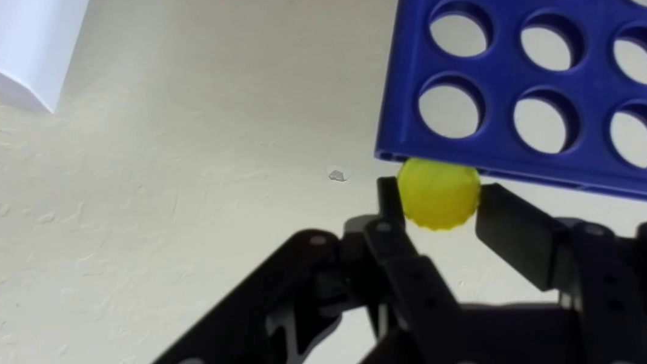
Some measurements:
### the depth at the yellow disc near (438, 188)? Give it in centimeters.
Somewhere near 15.7 cm.

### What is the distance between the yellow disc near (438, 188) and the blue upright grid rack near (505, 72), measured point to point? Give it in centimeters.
The distance is about 5.1 cm.

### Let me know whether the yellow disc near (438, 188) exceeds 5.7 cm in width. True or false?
false

